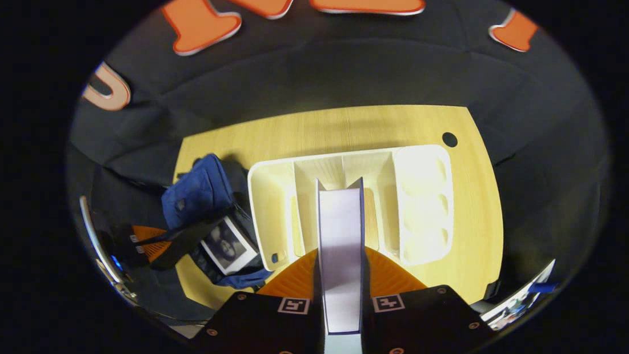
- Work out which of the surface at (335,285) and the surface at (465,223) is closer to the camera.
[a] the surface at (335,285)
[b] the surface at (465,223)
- a
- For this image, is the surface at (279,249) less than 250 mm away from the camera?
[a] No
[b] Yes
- a
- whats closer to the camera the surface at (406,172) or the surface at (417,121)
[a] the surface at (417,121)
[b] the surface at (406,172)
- b
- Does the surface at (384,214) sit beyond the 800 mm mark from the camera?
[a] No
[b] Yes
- a
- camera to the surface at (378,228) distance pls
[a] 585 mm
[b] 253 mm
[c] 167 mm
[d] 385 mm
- d
